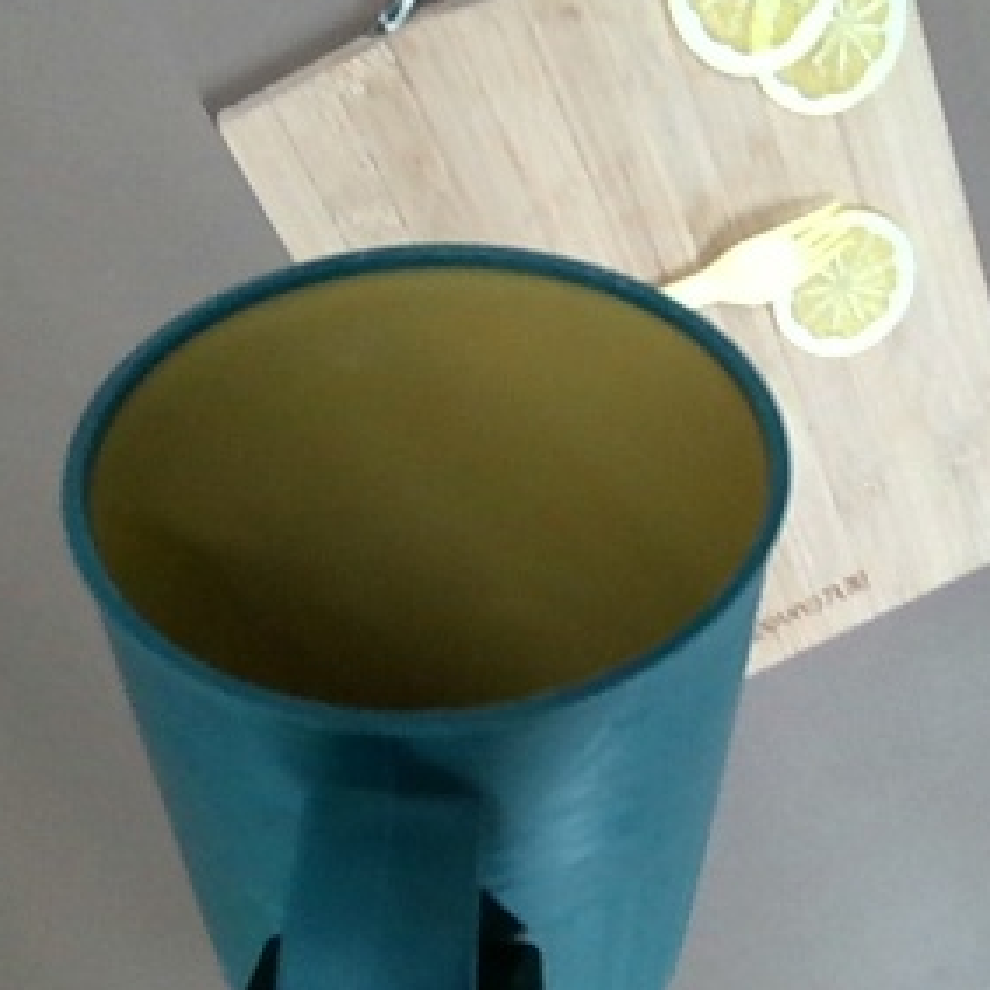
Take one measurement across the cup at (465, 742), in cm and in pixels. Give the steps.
Actual size ≈ 6.9 cm
Endpoints: (181, 843), (748, 642)
Size in pixels = sqrt((748 - 181)^2 + (843 - 642)^2) = 602 px
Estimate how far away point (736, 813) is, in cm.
69.6
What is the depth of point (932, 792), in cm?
71.4
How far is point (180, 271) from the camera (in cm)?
49.7
